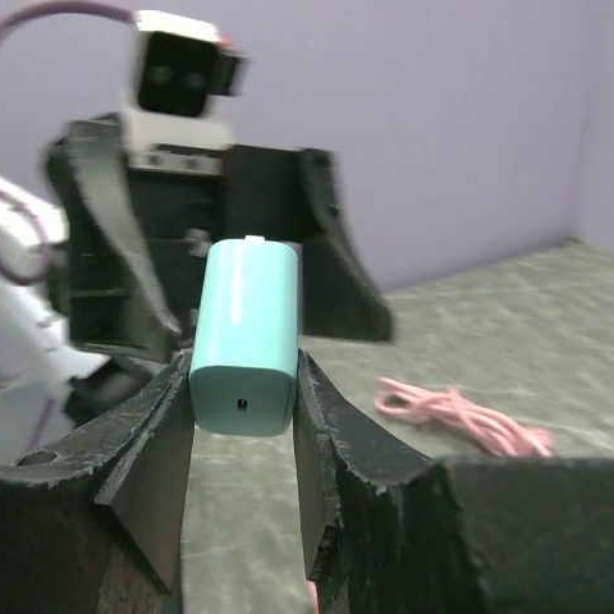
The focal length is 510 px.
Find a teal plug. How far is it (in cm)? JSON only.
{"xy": [244, 348], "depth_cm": 12.3}
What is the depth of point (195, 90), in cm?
26.0
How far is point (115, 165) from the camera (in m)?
0.218
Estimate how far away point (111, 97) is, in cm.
63.6
